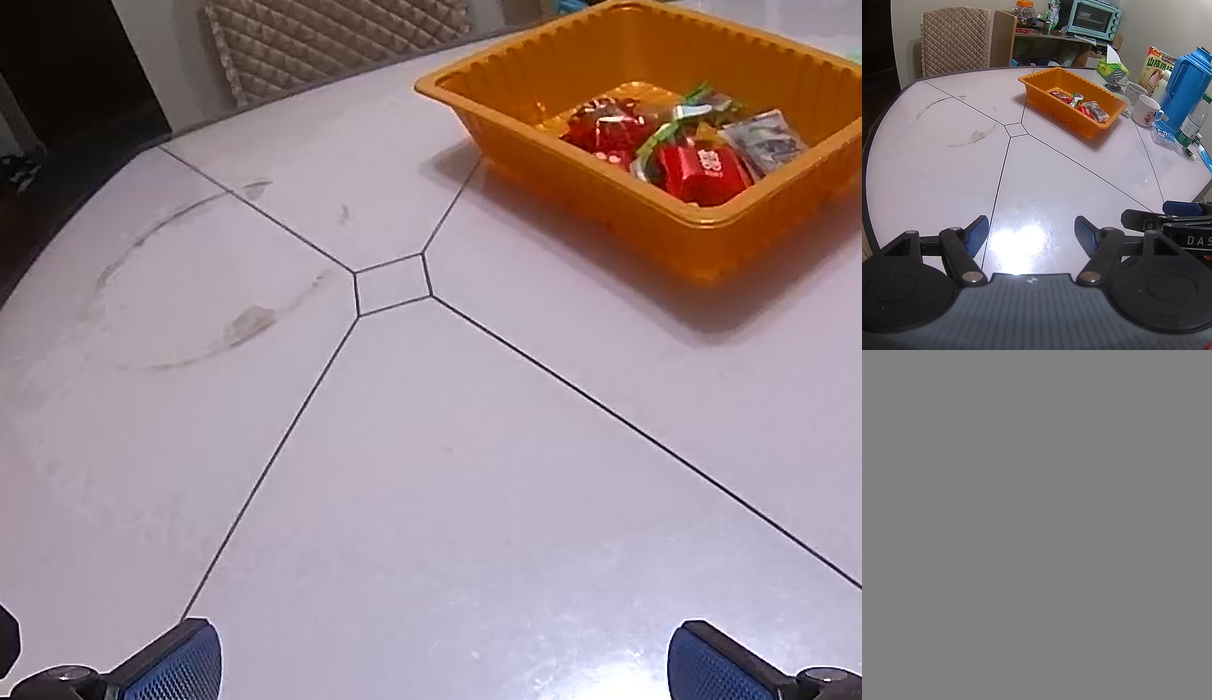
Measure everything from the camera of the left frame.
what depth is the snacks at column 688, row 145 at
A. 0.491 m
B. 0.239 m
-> A
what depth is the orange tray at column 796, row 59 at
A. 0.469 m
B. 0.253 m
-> A
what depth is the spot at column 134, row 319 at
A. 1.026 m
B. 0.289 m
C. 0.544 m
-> C
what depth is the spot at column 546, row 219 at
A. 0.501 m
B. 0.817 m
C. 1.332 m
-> A
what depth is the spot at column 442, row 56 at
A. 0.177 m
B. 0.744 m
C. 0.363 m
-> B
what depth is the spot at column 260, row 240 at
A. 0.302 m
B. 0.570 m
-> B
